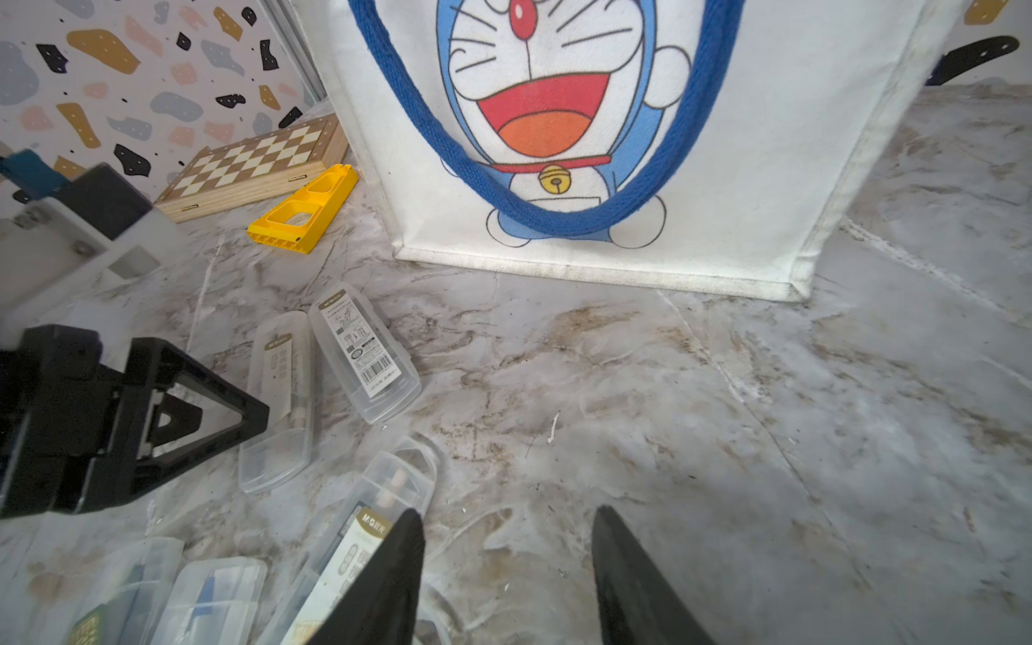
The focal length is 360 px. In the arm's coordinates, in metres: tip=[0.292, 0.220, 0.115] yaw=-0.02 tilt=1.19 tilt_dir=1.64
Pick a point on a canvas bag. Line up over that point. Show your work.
Canvas bag: at (621, 142)
Spot straight below the gripper: (555, 584)
Gap right in the picture ≈ 0.061 m
Gap up in the picture ≈ 0.170 m
Picture right, in the arm's axes = (cos(yaw), sin(yaw)) = (cos(-0.02), sin(-0.02)) = (1.000, -0.020)
Picture up, in the arm's axes = (-sin(yaw), cos(yaw)) = (0.020, 1.000)
Move = gap right · picture right + gap up · picture up = 0.061 · (1.000, -0.020) + 0.170 · (0.020, 1.000) = (0.064, 0.169) m
Target = tip + move = (0.292, 0.220) + (0.064, 0.169) = (0.356, 0.389) m
Length of the move = √(0.064² + 0.169²) = 0.181 m
Lined up before moving (within 0.02 m)? 0.181 ≥ 0.02, so no
